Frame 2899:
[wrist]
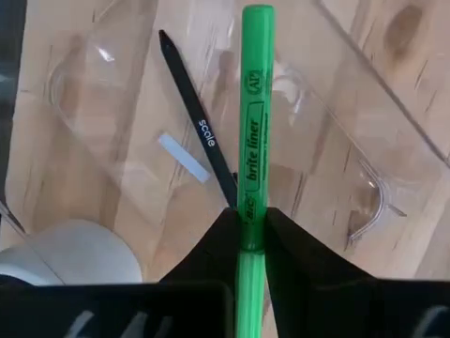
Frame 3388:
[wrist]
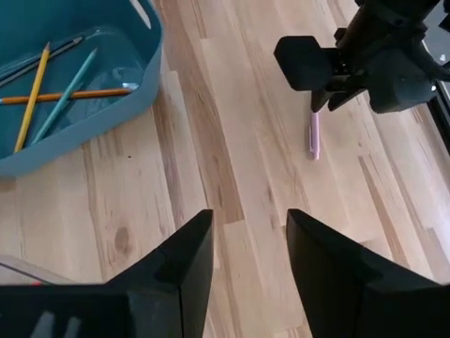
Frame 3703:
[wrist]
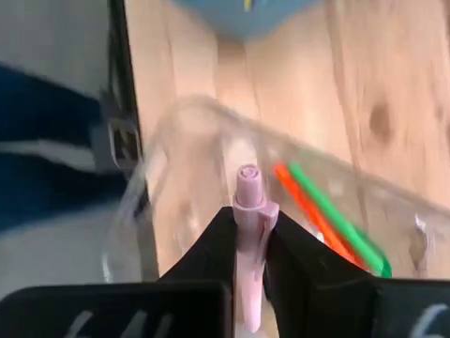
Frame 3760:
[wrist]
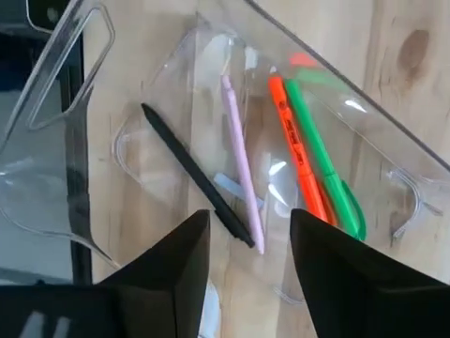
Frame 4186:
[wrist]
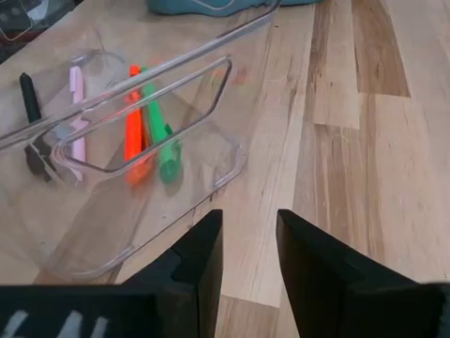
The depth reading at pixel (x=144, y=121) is 9.5 in.
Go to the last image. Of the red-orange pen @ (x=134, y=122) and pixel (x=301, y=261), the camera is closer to pixel (x=301, y=261).
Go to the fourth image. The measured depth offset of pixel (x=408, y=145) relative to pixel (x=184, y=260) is 6.2 in.
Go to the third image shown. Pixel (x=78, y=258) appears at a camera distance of 50.3 in.
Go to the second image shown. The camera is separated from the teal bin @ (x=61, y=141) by 13.0 in.
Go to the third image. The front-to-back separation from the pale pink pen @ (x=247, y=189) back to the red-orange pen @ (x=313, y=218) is 8.2 in.
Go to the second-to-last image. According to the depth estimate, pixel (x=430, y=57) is 8.2 in from the camera.
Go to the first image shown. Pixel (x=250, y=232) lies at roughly 3.9 in from the camera.
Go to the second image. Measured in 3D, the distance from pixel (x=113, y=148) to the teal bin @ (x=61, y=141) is 3.1 in.
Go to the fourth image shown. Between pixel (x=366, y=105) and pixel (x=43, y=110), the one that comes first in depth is pixel (x=366, y=105).
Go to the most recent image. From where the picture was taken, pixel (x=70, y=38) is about 13.9 in away.
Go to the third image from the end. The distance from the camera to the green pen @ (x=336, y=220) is 11.4 in.
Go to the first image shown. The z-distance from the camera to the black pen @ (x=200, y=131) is 8.3 in.
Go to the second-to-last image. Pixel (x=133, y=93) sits 9.9 in from the camera.
